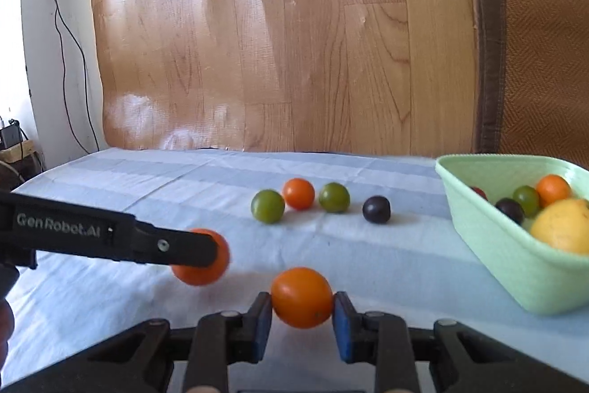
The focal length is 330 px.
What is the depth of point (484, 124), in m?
0.381
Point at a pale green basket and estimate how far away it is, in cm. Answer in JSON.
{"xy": [545, 274], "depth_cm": 13.7}
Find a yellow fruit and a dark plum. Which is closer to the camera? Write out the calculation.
Yellow fruit: pixel (574, 227), depth: about 14.4 cm
Dark plum: pixel (376, 208), depth: about 26.7 cm
Comparison: 14.4 < 26.7
Closer to the camera: yellow fruit
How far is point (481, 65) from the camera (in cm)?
34.4
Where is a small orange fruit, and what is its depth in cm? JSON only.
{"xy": [302, 297], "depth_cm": 13.4}
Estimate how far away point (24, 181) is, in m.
0.610
